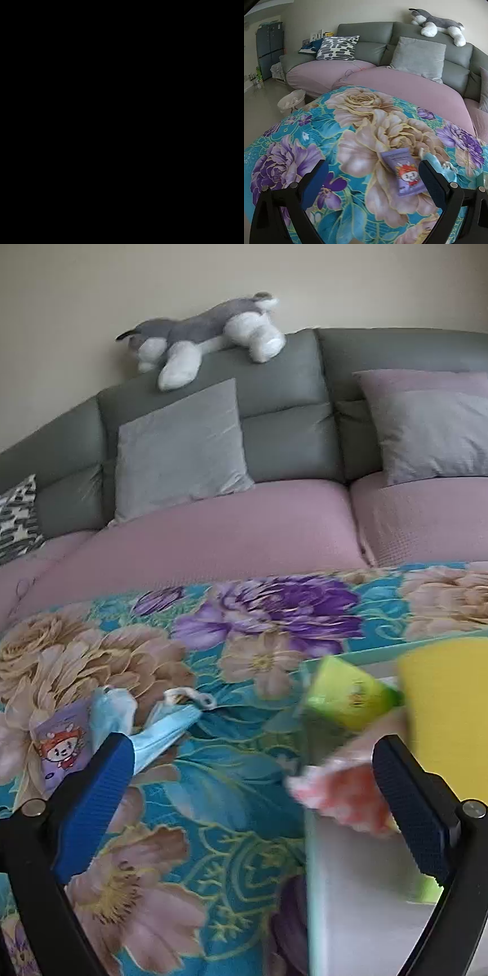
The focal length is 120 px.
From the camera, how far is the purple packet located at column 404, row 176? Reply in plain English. It's 17.5 cm away.
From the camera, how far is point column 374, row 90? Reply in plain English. It's 46.0 cm away.
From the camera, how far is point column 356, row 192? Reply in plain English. It's 17.3 cm away.
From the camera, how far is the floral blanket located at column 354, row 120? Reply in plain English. It's 30.1 cm away.
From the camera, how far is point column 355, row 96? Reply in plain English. It's 40.8 cm away.
